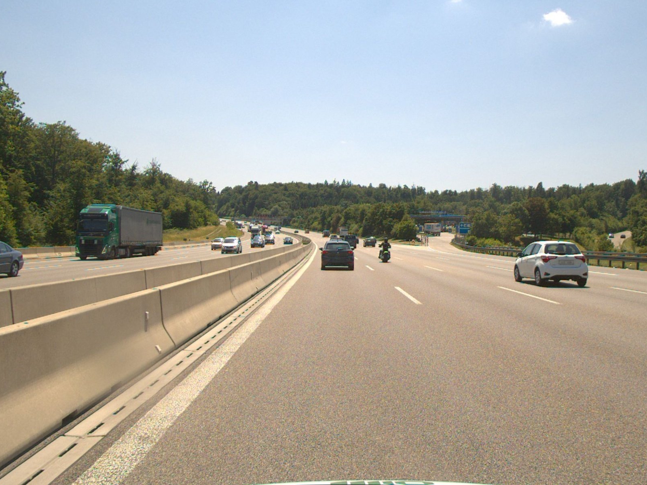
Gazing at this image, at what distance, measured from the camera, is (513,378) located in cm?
752

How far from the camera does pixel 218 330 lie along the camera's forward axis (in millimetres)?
11683

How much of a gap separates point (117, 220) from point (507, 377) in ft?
156

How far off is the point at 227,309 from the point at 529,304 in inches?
305

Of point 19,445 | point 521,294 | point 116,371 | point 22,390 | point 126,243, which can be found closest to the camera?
point 19,445

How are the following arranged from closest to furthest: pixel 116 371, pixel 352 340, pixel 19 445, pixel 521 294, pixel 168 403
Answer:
1. pixel 19 445
2. pixel 168 403
3. pixel 116 371
4. pixel 352 340
5. pixel 521 294

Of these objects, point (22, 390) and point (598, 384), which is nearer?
point (22, 390)

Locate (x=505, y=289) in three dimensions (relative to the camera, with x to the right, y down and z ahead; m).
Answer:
(6.07, 1.49, 21.58)

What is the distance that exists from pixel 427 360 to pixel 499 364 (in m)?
0.94

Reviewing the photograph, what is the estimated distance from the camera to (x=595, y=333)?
36.4 ft

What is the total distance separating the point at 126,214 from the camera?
53.3 metres

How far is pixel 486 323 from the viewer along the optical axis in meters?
12.7

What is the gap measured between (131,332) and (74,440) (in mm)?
2519

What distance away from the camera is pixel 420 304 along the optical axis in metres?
16.4

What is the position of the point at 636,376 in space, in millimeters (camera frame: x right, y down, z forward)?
(3680, 1506, 7549)

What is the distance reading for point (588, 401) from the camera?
6.37 metres

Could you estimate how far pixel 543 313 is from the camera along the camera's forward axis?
563 inches

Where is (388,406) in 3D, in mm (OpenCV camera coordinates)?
(616, 1482, 6166)

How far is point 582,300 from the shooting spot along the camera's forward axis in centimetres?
1738

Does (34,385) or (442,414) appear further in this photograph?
(442,414)

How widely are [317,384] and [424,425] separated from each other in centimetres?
186

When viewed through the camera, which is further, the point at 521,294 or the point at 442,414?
the point at 521,294

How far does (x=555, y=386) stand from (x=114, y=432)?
454 centimetres
